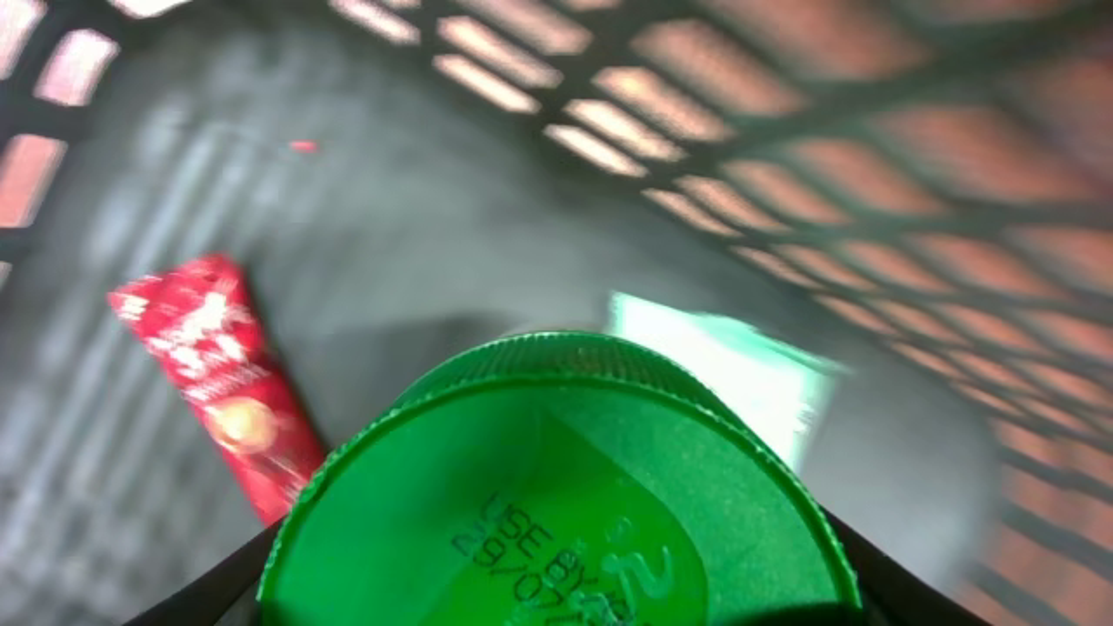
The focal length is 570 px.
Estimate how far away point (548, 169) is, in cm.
18.7
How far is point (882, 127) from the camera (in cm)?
9.0
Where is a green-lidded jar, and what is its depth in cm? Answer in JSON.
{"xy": [559, 494], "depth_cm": 5.9}
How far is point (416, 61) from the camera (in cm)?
16.2
